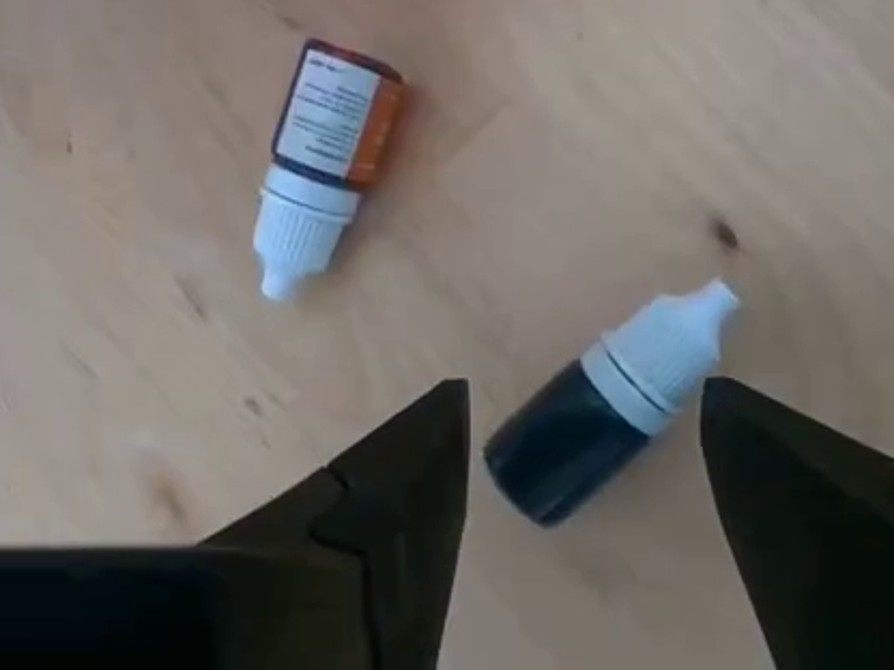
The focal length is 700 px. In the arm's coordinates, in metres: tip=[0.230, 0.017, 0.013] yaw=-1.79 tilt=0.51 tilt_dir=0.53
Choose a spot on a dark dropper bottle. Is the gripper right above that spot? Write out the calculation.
Dark dropper bottle: at (604, 406)
Going straight down, the gripper lands at: (585, 405)
Offset right in the image ~ 0.003 m
Offset up in the image ~ 0.000 m
Image right, in the arm's axes = (cos(yaw), sin(yaw)) = (cos(-1.79), sin(-1.79)) = (-0.217, -0.976)
Image up, in the arm's axes = (-sin(yaw), cos(yaw)) = (0.976, -0.217)
Move = offset right * image right + offset up * image up = 0.003 * (-0.217, -0.976) + 0.000 * (0.976, -0.217) = (-0.001, -0.003) m
New position = tip + move = (0.230, 0.017) + (-0.001, -0.003) = (0.229, 0.014) m
Length of the move = sqrt((-0.001)**2 + (-0.003)**2) = 0.003 m
Lined up (within 0.02 m)? 0.003 < 0.02, so yes
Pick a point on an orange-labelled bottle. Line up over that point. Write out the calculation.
Orange-labelled bottle: at (323, 155)
Going straight down, the gripper lands at: (585, 405)
Offset right in the image ~ -0.048 m
Offset up in the image ~ 0.042 m
Image right, in the arm's axes = (cos(yaw), sin(yaw)) = (cos(-1.79), sin(-1.79)) = (-0.217, -0.976)
Image up, in the arm's axes = (-sin(yaw), cos(yaw)) = (0.976, -0.217)
Move = offset right * image right + offset up * image up = -0.048 * (-0.217, -0.976) + 0.042 * (0.976, -0.217) = (0.051, 0.038) m
New position = tip + move = (0.230, 0.017) + (0.051, 0.038) = (0.281, 0.055) m
Length of the move = sqrt(0.051**2 + 0.038**2) = 0.064 m
Lined up already (within 0.02 m)? 0.064 >= 0.02, so no
